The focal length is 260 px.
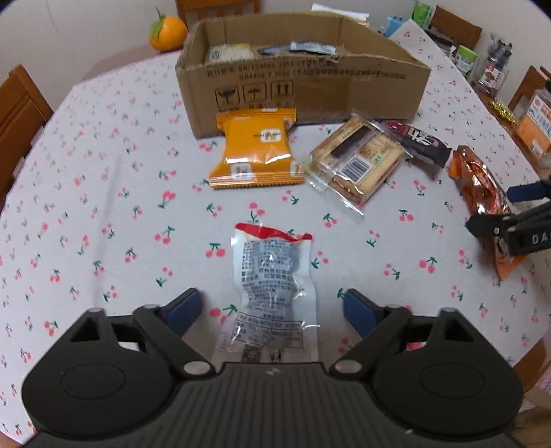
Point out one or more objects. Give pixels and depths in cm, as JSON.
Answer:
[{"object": "orange snack pouch", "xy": [256, 151], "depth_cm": 18.5}, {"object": "orange fruit", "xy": [168, 29], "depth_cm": 34.8}, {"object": "worktop", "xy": [103, 179], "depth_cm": 21.1}, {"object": "cardboard box", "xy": [303, 86], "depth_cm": 20.1}]

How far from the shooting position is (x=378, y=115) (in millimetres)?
241

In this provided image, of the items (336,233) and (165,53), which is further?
(165,53)

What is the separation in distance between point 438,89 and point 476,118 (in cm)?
8.6

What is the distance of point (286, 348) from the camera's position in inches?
5.38

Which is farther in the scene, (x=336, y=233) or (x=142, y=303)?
(x=336, y=233)

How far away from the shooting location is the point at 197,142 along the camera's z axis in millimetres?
231

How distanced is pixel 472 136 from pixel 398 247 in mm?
250

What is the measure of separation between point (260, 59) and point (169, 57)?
0.323m

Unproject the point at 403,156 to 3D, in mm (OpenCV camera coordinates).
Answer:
(115, -66, 199)

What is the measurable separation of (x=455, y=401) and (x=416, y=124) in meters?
0.305

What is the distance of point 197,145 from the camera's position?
0.753ft

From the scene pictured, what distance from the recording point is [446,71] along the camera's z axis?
344 millimetres

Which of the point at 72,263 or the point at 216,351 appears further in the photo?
the point at 72,263

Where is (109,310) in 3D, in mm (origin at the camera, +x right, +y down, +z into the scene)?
(-115, 56, 148)

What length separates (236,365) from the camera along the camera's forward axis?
0.060m

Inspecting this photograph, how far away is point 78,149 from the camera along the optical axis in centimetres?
24.1

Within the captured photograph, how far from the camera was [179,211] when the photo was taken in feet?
0.626
